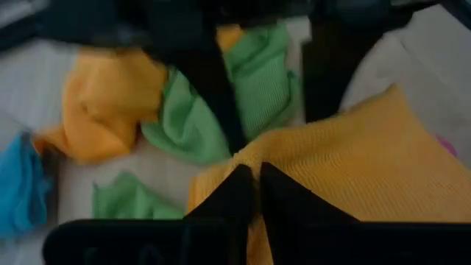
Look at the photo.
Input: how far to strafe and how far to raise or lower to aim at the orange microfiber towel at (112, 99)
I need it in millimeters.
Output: Just 123 millimetres to the left and 13 millimetres up.
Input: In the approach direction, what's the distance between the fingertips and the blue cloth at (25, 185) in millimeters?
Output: It's 108 millimetres.
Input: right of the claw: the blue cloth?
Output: No.
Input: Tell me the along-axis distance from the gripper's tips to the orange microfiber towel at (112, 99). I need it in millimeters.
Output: Roughly 114 millimetres.
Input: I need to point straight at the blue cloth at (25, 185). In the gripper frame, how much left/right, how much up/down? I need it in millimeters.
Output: Aligning the claw with the blue cloth at (25, 185) in the gripper's own frame takes 224 millimetres to the left and 74 millimetres down.
